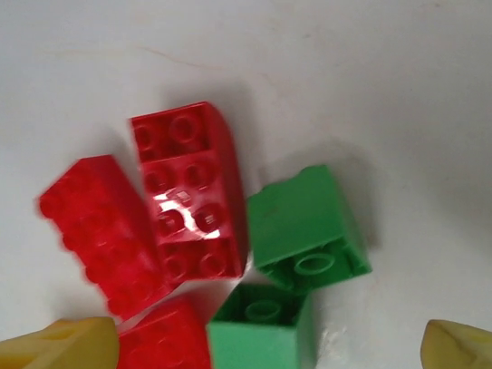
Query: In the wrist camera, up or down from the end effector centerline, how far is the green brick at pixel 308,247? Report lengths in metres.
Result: up 0.014 m
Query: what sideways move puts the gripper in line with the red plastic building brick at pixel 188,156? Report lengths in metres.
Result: left 0.028 m
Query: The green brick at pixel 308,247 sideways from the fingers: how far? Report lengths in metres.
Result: right 0.011 m
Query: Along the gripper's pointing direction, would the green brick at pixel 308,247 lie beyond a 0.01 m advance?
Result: yep
